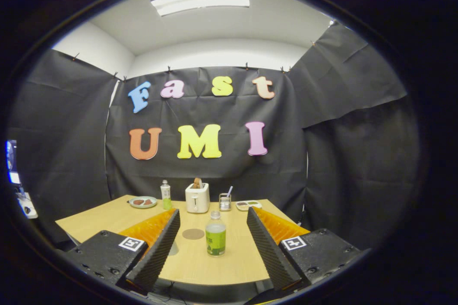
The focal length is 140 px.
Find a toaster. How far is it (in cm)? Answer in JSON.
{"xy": [197, 196], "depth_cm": 72.2}
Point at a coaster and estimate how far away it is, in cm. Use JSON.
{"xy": [193, 233], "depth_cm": 49.2}
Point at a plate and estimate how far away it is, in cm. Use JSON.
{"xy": [142, 202], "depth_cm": 77.3}
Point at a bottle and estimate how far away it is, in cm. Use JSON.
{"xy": [216, 239], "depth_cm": 30.9}
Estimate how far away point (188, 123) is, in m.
1.072
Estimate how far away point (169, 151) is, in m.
1.050
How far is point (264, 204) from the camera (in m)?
0.818
